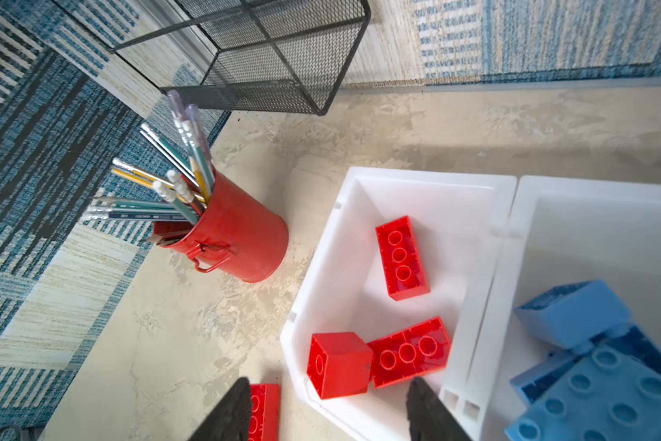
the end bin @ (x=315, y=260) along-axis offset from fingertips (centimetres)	12.2
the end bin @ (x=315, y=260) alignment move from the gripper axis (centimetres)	left: 0.9 and down: 2.1
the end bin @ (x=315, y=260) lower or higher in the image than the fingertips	higher
